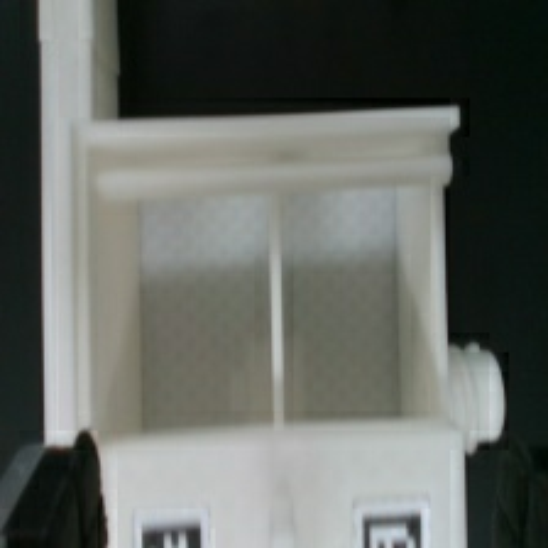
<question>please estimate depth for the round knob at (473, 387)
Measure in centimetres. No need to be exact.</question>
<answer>about 15 cm</answer>
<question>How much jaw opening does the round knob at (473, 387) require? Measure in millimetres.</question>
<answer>about 24 mm</answer>
